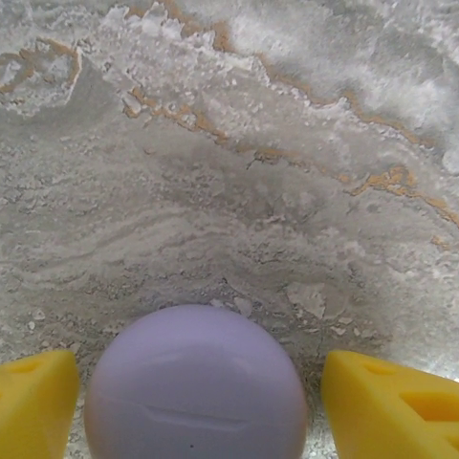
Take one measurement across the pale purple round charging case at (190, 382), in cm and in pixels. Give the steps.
Real size ≈ 4.5 cm
Edge pixels: (90, 382), (299, 382)
Size in pixels = 299 - 90 = 209 px
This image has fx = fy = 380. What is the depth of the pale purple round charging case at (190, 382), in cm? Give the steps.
Distance = focal length × real size / size in pixels = 380 × 4.5 / 209 = 8.2 cm
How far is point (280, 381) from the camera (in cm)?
7.6
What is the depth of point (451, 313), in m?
0.090
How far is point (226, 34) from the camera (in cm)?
8.5
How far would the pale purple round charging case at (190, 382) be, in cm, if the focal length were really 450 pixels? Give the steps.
Distance = focal length × real size / size in pixels = 450 × 4.5 / 209 = 9.7 cm
